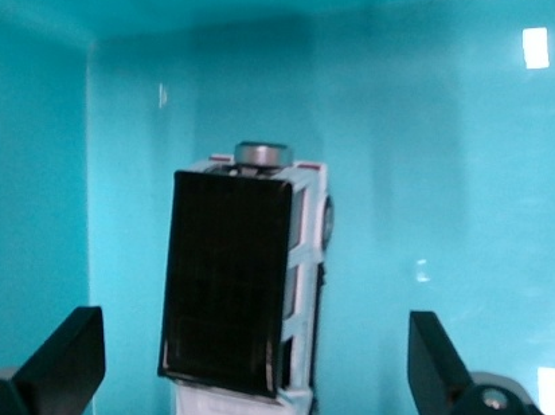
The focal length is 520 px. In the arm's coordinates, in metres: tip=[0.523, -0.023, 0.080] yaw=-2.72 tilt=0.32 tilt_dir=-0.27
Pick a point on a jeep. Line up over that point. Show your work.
Jeep: at (246, 292)
Where the gripper would land: (267, 315)
Gap right in the picture ≈ -0.007 m
Gap up in the picture ≈ 0.007 m
Picture right, in the arm's axes = (cos(yaw), sin(yaw)) = (cos(-2.72), sin(-2.72)) = (-0.912, -0.409)
Picture up, in the arm's axes = (-sin(yaw), cos(yaw)) = (0.409, -0.912)
Move = gap right × picture right + gap up × picture up = -0.007 × (-0.912, -0.409) + 0.007 × (0.409, -0.912) = (0.009, -0.004) m
New position = tip + move = (0.523, -0.023) + (0.009, -0.004) = (0.532, -0.027) m
Distance to move = √(0.009² + (-0.004)²) = 0.010 m
Lined up to begin with (within 0.02 m)? 0.010 < 0.02, so yes
